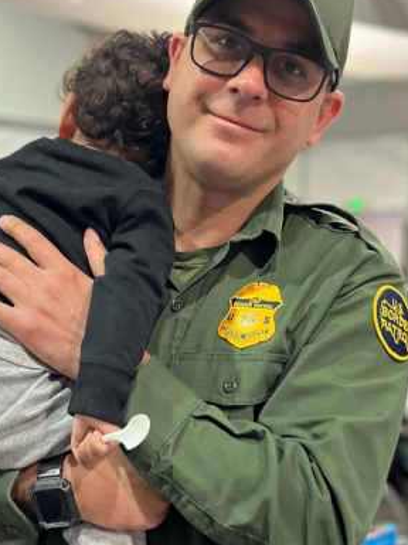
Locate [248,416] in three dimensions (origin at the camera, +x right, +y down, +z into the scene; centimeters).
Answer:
(5, 16, 93)

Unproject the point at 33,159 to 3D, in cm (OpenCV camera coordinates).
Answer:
(-20, -13, 97)

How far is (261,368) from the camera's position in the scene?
934 mm

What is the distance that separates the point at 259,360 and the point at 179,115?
30 cm

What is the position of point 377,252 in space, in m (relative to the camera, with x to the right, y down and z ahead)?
(0.20, -0.02, 1.00)

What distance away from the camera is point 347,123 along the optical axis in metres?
13.2

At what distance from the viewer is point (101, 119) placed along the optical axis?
1050 millimetres

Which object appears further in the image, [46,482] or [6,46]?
[6,46]

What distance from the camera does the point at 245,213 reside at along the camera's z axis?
104 centimetres

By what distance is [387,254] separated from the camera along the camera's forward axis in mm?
1010

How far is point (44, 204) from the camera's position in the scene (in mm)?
947

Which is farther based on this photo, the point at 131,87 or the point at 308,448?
the point at 131,87

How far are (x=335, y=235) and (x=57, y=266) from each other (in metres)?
0.34

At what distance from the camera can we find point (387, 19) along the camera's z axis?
9.97 meters

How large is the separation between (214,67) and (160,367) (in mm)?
348

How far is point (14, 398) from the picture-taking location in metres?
0.87

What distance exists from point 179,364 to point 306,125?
1.03 ft

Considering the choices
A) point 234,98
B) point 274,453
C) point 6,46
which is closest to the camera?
point 274,453

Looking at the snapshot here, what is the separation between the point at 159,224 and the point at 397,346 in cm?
29

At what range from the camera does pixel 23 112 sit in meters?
10.2

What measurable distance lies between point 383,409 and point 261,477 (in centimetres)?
16

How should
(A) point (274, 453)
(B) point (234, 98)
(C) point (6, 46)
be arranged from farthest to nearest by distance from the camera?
(C) point (6, 46) → (B) point (234, 98) → (A) point (274, 453)
